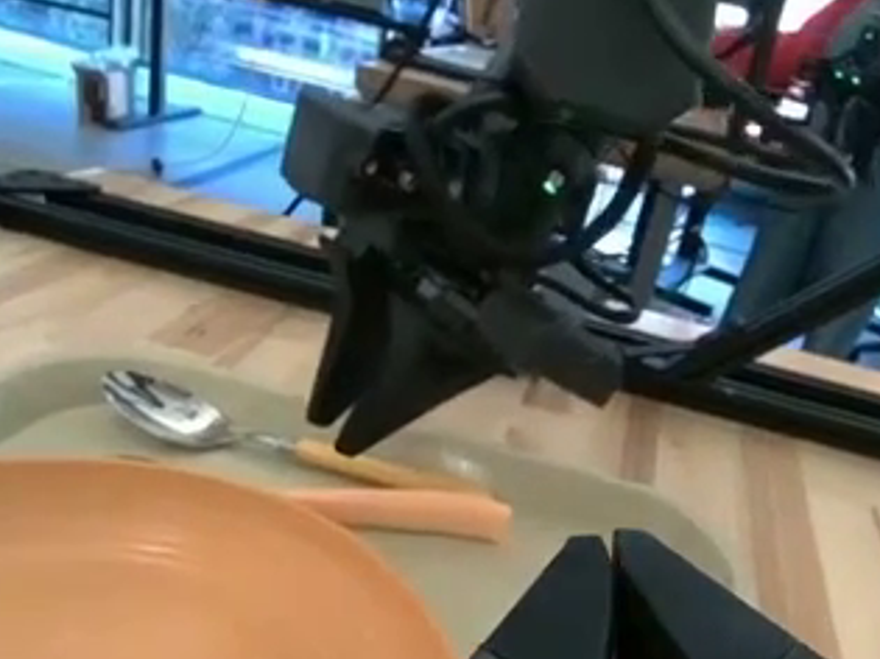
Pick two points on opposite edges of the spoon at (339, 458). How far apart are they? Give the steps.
Real span: about 18.4 cm
Edges: (104, 394), (470, 494)
Span in the image = sqrt((470 - 104)^2 + (494 - 394)^2) = 379 px
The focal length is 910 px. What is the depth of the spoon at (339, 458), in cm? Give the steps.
Depth = focal length * real span / span in the image = 910 * 18.4 / 379 = 44.2 cm
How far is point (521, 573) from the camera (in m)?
0.395
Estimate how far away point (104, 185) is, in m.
0.741
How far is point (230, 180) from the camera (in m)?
3.510
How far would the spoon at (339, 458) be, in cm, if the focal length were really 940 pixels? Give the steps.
Depth = focal length * real span / span in the image = 940 * 18.4 / 379 = 45.6 cm
